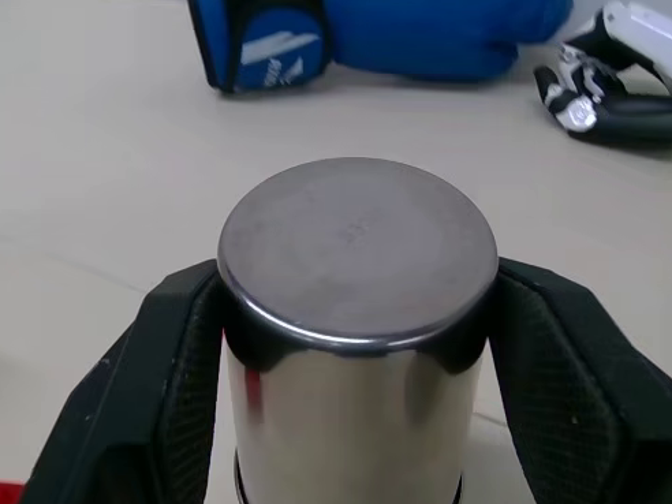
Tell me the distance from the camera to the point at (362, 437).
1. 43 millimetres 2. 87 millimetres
2
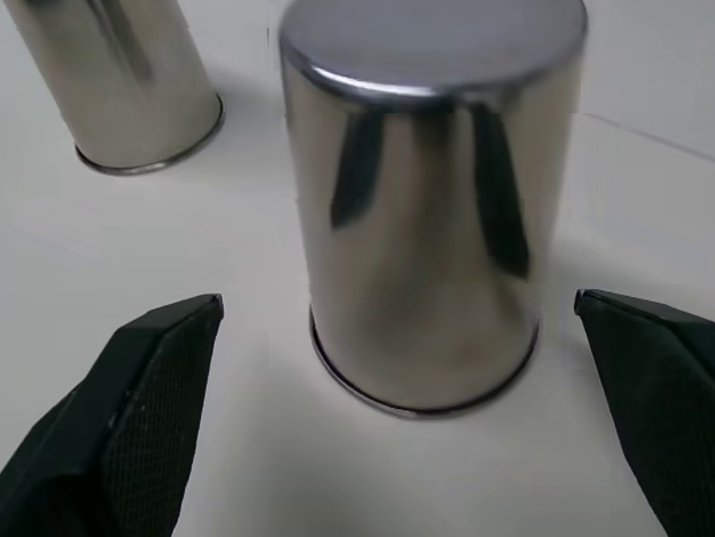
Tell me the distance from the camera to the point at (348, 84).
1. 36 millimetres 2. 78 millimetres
2
